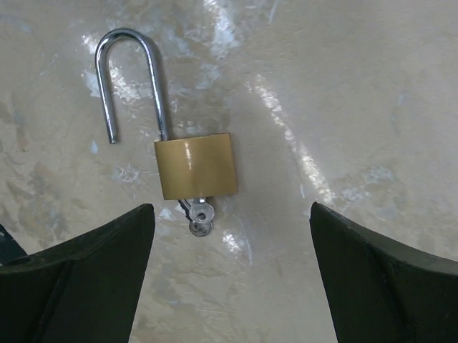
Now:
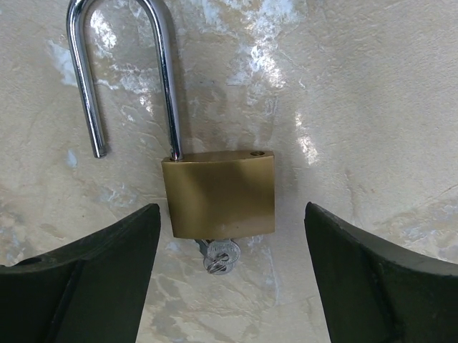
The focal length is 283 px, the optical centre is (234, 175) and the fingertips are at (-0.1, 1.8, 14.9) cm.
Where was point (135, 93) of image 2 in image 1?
[137, 99]
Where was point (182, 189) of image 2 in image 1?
[168, 160]
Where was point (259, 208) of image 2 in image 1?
[223, 172]
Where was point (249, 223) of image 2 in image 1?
[217, 184]
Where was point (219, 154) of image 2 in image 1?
[194, 137]
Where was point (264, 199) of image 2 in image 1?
[226, 165]
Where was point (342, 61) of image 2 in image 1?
[271, 69]
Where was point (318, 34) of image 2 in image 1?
[253, 53]
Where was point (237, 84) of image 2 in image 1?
[203, 89]
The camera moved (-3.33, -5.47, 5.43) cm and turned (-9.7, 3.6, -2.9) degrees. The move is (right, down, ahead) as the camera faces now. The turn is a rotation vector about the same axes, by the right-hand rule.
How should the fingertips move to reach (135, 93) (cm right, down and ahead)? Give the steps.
In image 1: (137, 99)
Lens distortion: small
Without the rotation = (137, 99) rotated by (9.7, -3.6, 2.9) degrees = (115, 36)
Disparity in y = 36 − 93 = -57 px
Pixels from centre = 36 − 175 = -139 px
Depth = (focal length × move down − pixels from centre × move ahead) / disparity = (283 × (-5.47) − (-139) × 5.43) / (-57) = (-1548.01 − (-754.77)) / (-57) = -793.24 / (-57) = 13.9 cm
Right of the camera = (x − centre x) × depth / focal length = (135 − 234) × 13.9 / 283 = -4.9 cm
Down from the camera = (y − centre y) × depth / focal length = (93 − 175) × 13.9 / 283 = -4.0 cm
From the fingertips = (right, down, depth) − fingertips = (-4.9, -4.0, 13.9) − (-0.1, 1.8, 14.9) = (-4.8, -5.8, -1.0) cm
Would closing now pinch that exact spot? no
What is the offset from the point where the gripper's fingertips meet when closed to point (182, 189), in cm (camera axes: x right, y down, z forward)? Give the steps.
In image 1: (168, 160)
Lens distortion: small
Without the rotation = (168, 160) rotated by (9.7, -3.6, 2.9) degrees = (149, 106)
Disparity in y = 106 − 189 = -83 px
Pixels from centre = 106 − 175 = -69 px
Depth = (focal length × move down − pixels from centre × move ahead) / disparity = (283 × (-5.47) − (-69) × 5.43) / (-83) = (-1548.01 − (-374.67)) / (-83) = -1173.34 / (-83) = 14.1 cm
Right of the camera = (x − centre x) × depth / focal length = (182 − 234) × 14.1 / 283 = -2.6 cm
Down from the camera = (y − centre y) × depth / focal length = (189 − 175) × 14.1 / 283 = 0.7 cm
From the fingertips = (right, down, depth) − fingertips = (-2.6, 0.7, 14.1) − (-0.1, 1.8, 14.9) = (-2.5, -1.1, -0.8) cm
Would closing now pinch that exact spot? maybe
